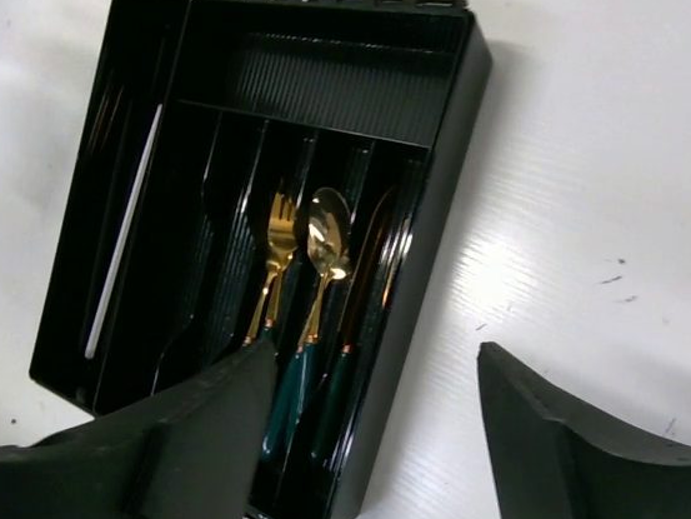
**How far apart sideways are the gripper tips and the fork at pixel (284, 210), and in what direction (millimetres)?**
left 71

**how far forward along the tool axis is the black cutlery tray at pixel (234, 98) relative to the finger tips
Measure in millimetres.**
280

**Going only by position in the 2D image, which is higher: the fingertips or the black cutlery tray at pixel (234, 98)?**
the black cutlery tray at pixel (234, 98)

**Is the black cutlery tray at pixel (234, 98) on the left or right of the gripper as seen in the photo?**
left

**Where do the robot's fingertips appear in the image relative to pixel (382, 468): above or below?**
above

